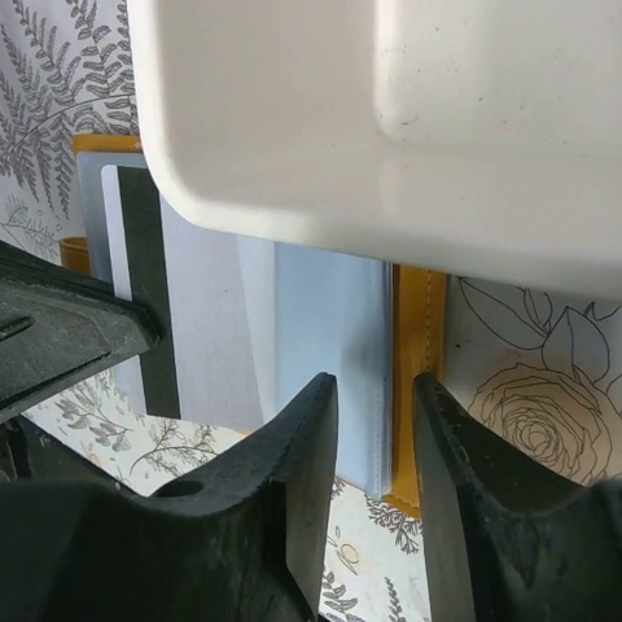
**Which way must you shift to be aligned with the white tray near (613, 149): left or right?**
Right

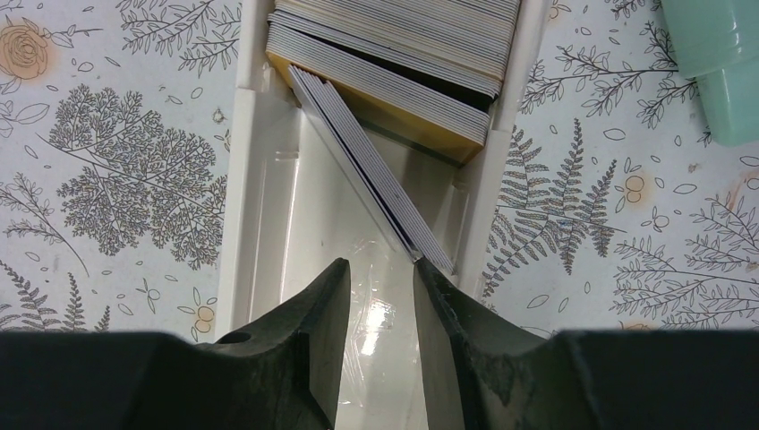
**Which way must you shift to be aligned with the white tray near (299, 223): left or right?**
Left

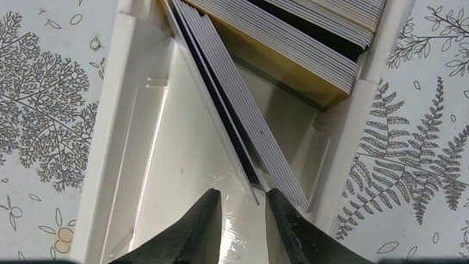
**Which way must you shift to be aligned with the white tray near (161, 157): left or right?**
Left

